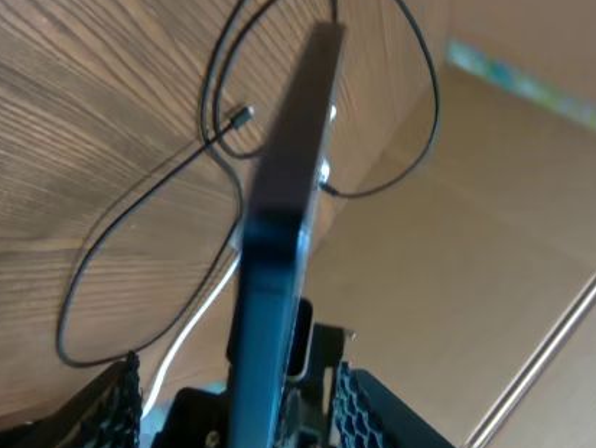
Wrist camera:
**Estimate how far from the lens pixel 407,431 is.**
Looks like 6.9 centimetres.

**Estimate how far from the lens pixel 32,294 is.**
Looks like 33.0 centimetres.

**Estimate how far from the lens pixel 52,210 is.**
Looks like 30.1 centimetres.

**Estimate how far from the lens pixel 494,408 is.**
Looks like 87.4 centimetres.

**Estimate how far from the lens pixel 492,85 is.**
Looks like 95.5 centimetres.

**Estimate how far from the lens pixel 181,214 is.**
Looks like 44.6 centimetres.

